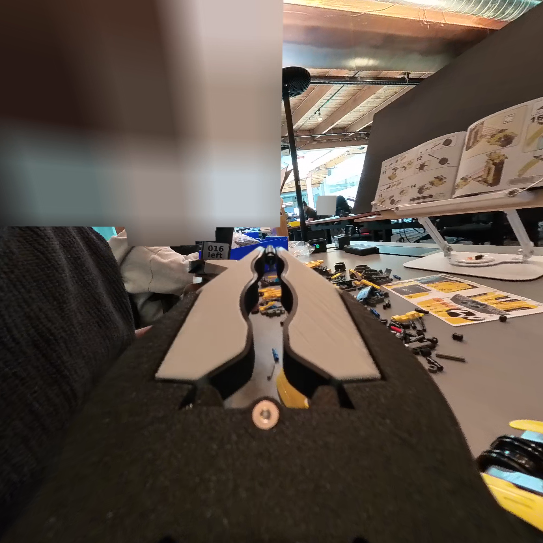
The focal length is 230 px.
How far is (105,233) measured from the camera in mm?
2637

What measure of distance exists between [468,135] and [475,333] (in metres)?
0.355

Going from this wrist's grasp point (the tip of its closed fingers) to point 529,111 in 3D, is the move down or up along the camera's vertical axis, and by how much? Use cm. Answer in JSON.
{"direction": "up", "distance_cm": 21.7}

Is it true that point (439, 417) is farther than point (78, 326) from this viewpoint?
No

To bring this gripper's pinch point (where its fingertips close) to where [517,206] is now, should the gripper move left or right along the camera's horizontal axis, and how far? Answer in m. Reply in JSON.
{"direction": "right", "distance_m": 0.369}

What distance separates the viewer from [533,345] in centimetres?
22.4

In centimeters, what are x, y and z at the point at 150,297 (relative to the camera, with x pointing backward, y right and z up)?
(-111.5, -59.3, -12.5)

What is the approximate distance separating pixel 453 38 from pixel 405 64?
0.734 meters

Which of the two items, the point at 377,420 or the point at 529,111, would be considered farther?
the point at 529,111

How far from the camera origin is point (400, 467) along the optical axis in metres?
0.044

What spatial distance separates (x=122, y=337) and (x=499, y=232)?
240.8cm

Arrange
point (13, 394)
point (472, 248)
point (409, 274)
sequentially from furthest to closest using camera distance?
point (472, 248) > point (409, 274) > point (13, 394)

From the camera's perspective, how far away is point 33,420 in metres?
0.153

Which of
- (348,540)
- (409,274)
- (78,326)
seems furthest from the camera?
(409,274)

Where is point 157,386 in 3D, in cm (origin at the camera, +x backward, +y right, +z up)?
(-6.2, -3.1, -3.1)

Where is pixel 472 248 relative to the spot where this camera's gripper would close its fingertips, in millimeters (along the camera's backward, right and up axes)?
(-450, 532, 47)

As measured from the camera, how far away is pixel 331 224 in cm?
322.3

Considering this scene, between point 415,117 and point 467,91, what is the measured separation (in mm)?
101

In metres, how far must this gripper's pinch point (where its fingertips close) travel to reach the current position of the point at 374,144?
0.637

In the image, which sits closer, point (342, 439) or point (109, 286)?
point (342, 439)

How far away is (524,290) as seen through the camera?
33.5cm

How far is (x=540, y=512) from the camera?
8.8 centimetres

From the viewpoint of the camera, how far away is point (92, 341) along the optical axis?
210 millimetres

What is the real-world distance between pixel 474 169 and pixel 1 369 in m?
0.607

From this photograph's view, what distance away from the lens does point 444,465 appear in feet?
0.156

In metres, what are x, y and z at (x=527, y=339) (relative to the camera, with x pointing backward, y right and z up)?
(-0.234, 0.263, -0.070)

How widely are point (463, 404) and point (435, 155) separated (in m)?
0.461
